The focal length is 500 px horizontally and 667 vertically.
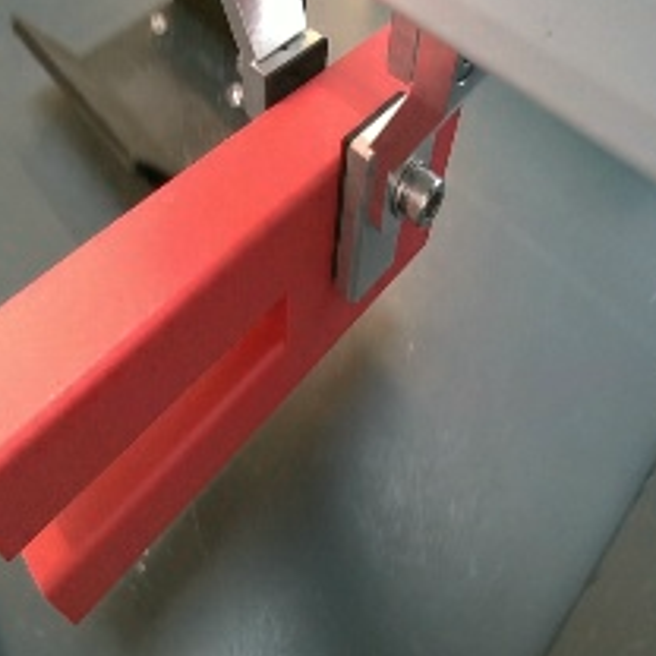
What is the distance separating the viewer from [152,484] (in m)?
0.12

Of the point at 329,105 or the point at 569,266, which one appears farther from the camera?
the point at 569,266

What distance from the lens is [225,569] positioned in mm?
171

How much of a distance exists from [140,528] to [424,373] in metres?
0.12

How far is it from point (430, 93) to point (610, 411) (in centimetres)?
13.9

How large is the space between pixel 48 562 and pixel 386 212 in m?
0.10

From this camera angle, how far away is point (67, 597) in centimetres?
11.6

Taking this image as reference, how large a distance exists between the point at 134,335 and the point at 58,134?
0.738 feet

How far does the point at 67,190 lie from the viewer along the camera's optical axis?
0.25 metres

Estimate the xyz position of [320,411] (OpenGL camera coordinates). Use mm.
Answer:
(-3, -25, -199)

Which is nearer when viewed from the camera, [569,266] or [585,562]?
[585,562]

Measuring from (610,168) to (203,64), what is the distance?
227mm

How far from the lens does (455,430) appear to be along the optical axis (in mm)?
198

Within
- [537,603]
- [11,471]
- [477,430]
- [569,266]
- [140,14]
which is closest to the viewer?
[11,471]

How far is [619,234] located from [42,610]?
0.902ft

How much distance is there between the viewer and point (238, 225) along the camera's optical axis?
0.11 m

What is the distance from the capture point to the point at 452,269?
0.768 ft

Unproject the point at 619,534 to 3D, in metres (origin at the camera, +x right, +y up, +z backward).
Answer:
(0.099, -0.053, -0.174)

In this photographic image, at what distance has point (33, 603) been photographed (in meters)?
0.16

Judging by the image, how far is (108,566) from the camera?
0.12 m

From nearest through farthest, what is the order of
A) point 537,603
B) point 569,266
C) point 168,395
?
point 168,395 < point 537,603 < point 569,266

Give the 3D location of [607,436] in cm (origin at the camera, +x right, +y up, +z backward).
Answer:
(10.9, -3.2, -20.0)
